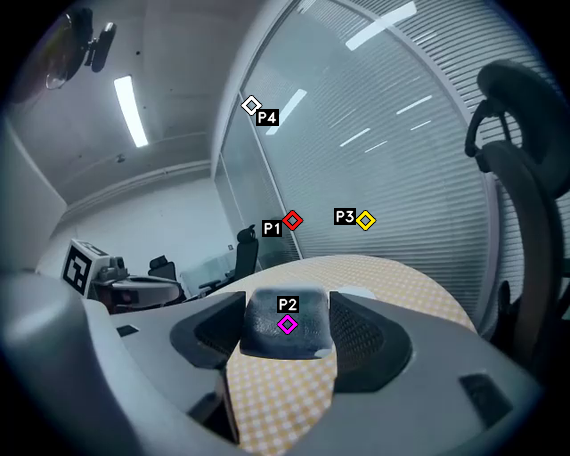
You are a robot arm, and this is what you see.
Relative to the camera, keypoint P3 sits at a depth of 571 millimetres.
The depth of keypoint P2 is 82 millimetres.
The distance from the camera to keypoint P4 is 910 millimetres.
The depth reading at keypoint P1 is 1022 millimetres.
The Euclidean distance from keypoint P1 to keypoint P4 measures 1075 millimetres.
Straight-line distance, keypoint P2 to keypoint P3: 621 millimetres.
